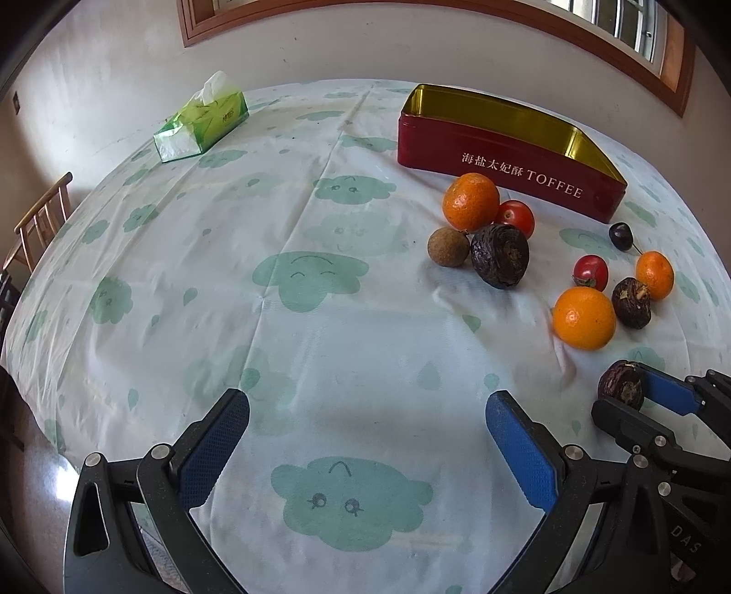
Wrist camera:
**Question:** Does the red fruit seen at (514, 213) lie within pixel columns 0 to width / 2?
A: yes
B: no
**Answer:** B

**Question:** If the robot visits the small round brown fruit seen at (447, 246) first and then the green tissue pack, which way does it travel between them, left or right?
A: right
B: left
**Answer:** B

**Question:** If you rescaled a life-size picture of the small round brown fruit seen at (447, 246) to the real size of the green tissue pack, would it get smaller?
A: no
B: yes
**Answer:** A

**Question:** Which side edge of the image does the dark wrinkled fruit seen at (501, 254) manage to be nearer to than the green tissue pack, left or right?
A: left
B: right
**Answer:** B

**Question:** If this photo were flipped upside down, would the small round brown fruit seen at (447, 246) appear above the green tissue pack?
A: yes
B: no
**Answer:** A

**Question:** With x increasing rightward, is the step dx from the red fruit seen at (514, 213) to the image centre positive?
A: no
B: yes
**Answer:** A

